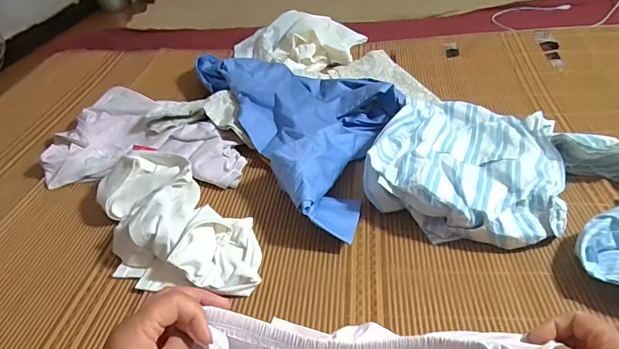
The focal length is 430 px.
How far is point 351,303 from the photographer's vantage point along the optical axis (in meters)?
0.521

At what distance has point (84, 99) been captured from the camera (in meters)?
1.025

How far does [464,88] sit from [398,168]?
0.450 m

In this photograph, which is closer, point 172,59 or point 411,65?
point 411,65

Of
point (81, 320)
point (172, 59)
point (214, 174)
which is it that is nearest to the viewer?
point (81, 320)

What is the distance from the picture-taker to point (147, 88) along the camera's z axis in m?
1.079

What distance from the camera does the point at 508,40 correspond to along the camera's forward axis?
3.530 feet

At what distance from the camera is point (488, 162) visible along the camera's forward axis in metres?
0.670

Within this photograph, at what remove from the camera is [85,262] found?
23.73 inches

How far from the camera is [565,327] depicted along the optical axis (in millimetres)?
377

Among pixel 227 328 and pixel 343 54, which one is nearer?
pixel 227 328

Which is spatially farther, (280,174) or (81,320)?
(280,174)

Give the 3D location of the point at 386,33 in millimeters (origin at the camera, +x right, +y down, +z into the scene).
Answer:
(226, -411, 1246)

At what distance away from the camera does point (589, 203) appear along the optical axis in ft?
2.149

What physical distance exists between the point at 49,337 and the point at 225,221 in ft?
0.821

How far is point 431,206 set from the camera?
56.6cm

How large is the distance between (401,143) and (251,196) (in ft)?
0.836

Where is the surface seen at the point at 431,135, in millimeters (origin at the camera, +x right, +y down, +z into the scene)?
(205, -66, 718)

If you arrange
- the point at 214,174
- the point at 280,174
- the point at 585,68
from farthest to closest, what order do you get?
1. the point at 585,68
2. the point at 214,174
3. the point at 280,174

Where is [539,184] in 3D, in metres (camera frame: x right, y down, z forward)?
(0.313, 0.014, 0.582)

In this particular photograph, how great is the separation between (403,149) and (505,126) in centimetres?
21.6

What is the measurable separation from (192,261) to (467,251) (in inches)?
14.36

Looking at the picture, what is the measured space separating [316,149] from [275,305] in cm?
24.3
